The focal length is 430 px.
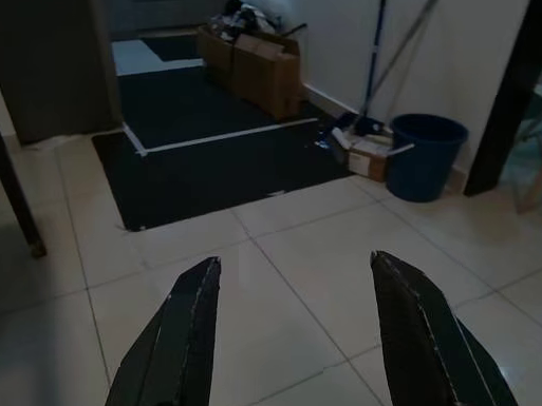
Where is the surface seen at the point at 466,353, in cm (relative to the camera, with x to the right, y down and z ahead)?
(3.3, 2.6, 7.3)

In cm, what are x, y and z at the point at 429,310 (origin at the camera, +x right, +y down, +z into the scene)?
(3.0, 2.1, 8.3)

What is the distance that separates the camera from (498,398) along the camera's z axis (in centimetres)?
6.8

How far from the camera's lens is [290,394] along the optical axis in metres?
0.97

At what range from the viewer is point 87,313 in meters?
1.14

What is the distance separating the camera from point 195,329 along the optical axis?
0.08 meters

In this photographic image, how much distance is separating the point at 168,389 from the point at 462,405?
0.05 m

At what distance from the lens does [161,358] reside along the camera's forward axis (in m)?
0.07

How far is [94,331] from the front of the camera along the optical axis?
3.588 ft

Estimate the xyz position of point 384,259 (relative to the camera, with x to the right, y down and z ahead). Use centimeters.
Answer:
(2.9, 1.5, 11.1)

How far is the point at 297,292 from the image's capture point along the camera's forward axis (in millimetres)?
1218

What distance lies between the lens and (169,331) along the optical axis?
80 millimetres

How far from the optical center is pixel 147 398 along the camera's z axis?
0.07 metres

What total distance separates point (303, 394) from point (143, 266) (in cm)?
61.4
